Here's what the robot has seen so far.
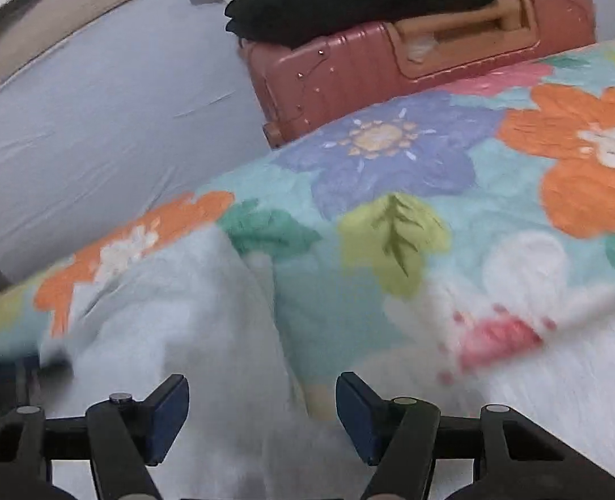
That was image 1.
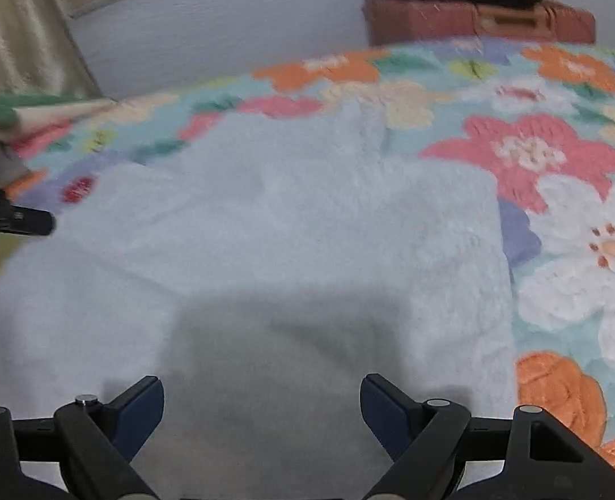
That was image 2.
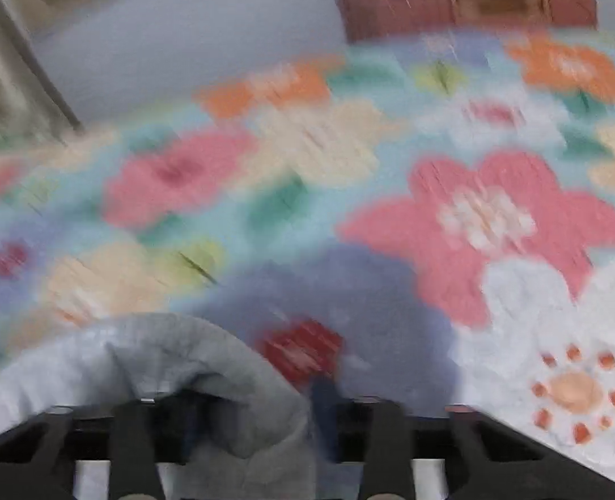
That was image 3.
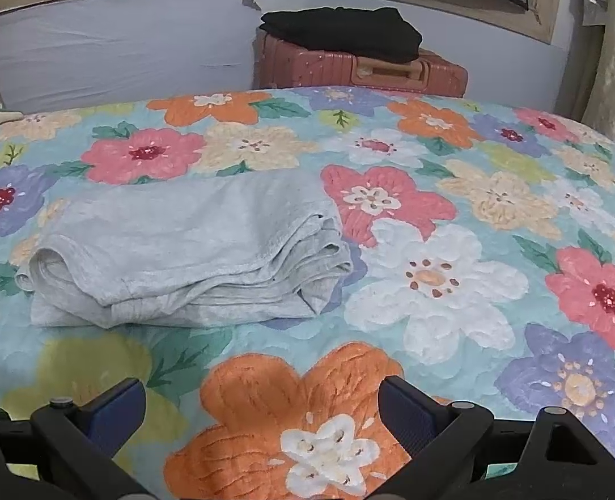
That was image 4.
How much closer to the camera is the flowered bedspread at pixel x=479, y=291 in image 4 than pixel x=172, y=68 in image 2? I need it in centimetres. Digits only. 55.1
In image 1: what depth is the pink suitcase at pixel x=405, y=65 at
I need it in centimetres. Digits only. 35.3
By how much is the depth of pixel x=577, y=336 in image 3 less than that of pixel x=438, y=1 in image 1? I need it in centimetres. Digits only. 15.9
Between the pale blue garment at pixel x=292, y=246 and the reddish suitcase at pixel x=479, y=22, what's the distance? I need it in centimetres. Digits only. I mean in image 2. 60.8
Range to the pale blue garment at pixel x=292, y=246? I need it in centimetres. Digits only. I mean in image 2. 26.0
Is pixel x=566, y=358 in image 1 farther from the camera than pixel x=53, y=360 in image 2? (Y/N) N
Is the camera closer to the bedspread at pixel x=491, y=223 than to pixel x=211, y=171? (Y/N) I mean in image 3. Y
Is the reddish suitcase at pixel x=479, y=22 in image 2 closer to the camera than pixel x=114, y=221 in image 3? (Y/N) N
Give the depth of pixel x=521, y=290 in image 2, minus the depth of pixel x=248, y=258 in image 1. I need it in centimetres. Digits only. -5.0
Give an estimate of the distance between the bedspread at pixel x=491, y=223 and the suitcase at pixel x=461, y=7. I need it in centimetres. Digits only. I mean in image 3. 45.9
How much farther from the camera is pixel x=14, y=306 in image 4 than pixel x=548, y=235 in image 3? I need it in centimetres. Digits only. 6.4
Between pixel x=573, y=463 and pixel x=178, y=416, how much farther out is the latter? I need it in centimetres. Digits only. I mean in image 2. 10.9
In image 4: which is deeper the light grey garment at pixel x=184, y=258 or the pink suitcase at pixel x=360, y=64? pink suitcase
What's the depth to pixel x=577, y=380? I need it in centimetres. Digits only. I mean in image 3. 15.8
